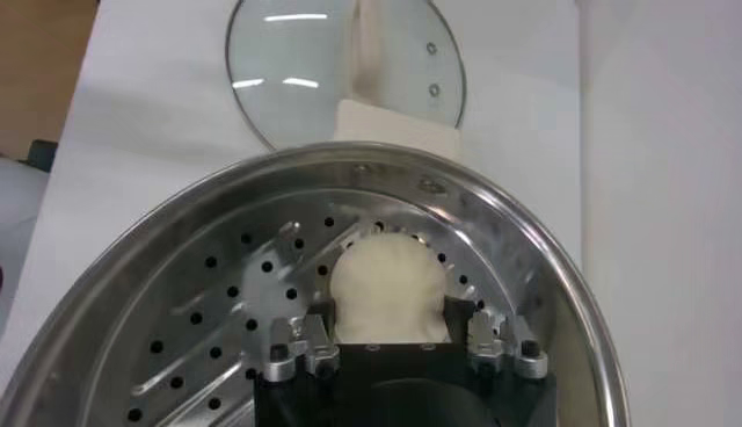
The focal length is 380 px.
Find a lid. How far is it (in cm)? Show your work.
Position in the image: (318, 52)
Edges: (230, 74), (463, 74)
Span in pixels = 463 − 230 = 233 px
Actual span ≈ 28.2 cm
Depth = focal length × actual span ÷ span in pixels = 380 × 28.2 ÷ 233 = 46.0 cm
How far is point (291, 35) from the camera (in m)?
0.44
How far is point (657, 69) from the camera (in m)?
0.45
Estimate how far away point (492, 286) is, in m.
0.28
